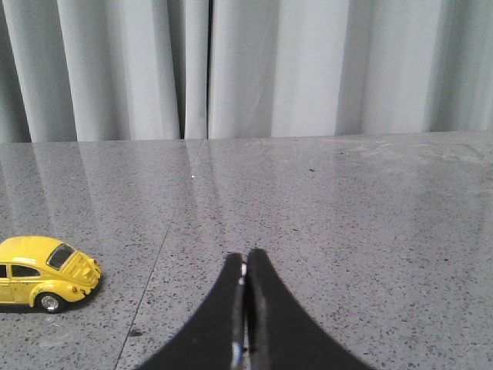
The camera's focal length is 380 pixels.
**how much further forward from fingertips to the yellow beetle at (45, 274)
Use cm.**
11.9 centimetres.

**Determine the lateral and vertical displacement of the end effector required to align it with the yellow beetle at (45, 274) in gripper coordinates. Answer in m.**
Left by 0.138 metres, then down by 0.081 metres.

